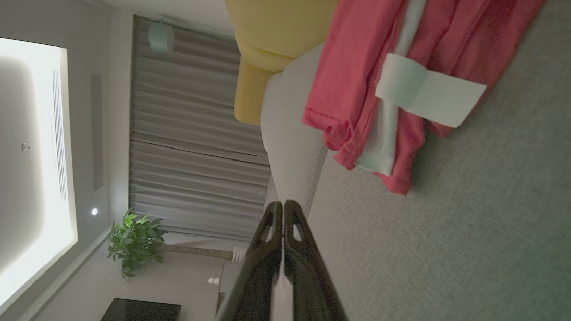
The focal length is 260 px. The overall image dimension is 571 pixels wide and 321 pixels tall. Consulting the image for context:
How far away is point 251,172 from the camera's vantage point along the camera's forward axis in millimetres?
3918

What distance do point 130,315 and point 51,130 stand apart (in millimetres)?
2007

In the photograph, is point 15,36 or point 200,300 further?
point 200,300

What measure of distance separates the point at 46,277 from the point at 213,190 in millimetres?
2176

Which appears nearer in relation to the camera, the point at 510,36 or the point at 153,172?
the point at 510,36

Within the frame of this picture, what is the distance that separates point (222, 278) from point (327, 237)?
289.1cm

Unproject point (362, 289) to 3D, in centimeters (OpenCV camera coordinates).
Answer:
(6.7, 11.2, 21.4)

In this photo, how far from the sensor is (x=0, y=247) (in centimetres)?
197.7

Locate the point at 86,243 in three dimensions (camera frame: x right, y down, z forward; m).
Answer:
(-2.675, 1.103, 3.258)

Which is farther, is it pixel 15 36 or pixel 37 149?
pixel 37 149

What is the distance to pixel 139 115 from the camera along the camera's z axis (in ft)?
11.66

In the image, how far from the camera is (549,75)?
0.12 metres

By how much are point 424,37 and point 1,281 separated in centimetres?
334.6

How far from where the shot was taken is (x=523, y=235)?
0.366ft

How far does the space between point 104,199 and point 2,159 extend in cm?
180.2

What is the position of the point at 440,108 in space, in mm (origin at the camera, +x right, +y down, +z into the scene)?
(87, -29, 149)

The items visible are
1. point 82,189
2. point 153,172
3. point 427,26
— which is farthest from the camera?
point 153,172

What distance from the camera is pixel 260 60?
6.038ft

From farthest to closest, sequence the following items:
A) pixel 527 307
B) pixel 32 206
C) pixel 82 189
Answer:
pixel 82 189, pixel 32 206, pixel 527 307

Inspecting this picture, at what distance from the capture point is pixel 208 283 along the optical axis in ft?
10.22

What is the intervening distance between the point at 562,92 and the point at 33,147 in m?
3.27

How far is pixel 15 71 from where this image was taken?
202.2 centimetres

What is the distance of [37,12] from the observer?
2140 mm
